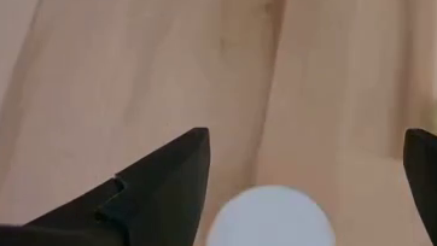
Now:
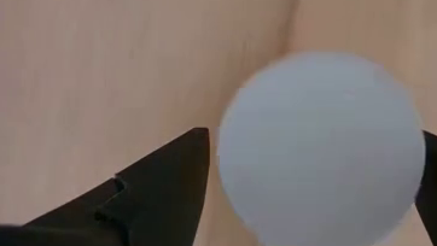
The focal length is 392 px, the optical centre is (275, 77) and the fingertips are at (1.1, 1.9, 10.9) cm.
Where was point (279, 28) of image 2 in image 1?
[246, 161]
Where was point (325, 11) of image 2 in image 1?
[279, 146]
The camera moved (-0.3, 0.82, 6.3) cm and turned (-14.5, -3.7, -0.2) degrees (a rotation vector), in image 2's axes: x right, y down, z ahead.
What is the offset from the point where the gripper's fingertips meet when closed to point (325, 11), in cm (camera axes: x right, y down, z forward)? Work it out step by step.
Match in image 1: (279, 146)
Lens distortion: small
With the camera's turn undone = (279, 146) rotated by (14.5, 3.7, 0.2) degrees = (304, 46)
Parallax in y = 46 - 11 = 35 px
Pixels from centre = 46 - 77 = -31 px
Depth = (focal length * move down - pixels from centre * move ahead) / parallax = (392 * 0.82 - (-31) * 6.3) / 35 = (321.44 - (-195.3)) / 35 = 516.74 / 35 = 14.8 cm
Right of the camera = (x - centre x) * depth / focal length = (325 - 275) * 14.8 / 392 = 1.9 cm
Down from the camera = (y - centre y) * depth / focal length = (11 - 77) * 14.8 / 392 = -2.5 cm
Offset = (right, down, depth) - fingertips = (1.9, -2.5, 14.8) - (1.1, 1.9, 10.9) = (0.8, -4.4, 3.9) cm
Between the fingers? no
